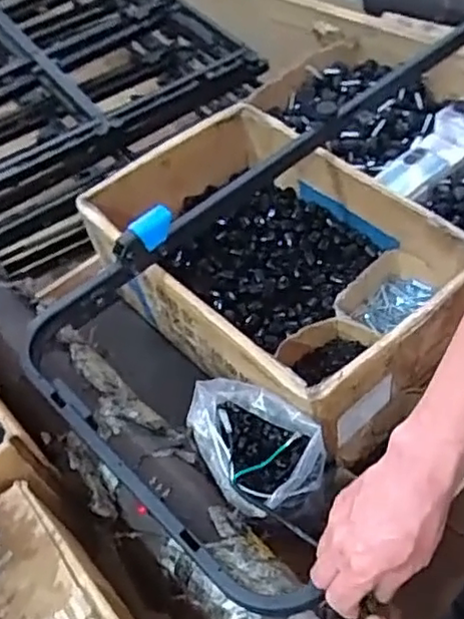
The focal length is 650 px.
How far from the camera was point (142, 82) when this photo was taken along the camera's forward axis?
2539 millimetres

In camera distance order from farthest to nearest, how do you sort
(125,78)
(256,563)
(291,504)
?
(125,78), (291,504), (256,563)

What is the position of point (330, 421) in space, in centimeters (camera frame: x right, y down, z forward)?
(12.1, 14.0, 78.3)

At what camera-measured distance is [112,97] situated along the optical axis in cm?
261.1

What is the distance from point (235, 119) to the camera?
3.726 feet

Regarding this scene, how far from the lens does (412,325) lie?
0.789 m

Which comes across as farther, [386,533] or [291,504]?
[291,504]

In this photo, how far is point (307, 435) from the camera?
29.50 inches

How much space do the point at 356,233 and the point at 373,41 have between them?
0.429m

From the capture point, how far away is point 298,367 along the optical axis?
92.7 cm

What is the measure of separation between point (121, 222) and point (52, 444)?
44.0cm

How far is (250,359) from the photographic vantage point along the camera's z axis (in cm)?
80.6

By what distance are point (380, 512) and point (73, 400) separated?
0.389 metres

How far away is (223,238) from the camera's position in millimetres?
1106

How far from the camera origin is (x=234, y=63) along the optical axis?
6.791ft

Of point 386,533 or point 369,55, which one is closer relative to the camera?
point 386,533

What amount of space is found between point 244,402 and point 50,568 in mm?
304

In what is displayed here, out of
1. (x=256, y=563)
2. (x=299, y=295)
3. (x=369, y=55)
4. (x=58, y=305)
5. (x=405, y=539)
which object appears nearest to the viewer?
(x=405, y=539)

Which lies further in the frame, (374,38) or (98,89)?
(98,89)

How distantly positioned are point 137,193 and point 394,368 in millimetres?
509

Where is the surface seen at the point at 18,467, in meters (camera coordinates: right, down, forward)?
(-0.216, 0.162, 0.656)

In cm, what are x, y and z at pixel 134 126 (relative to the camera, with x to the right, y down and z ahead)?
(-27.5, -51.0, 202.0)

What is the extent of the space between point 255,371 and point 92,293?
8.83 inches
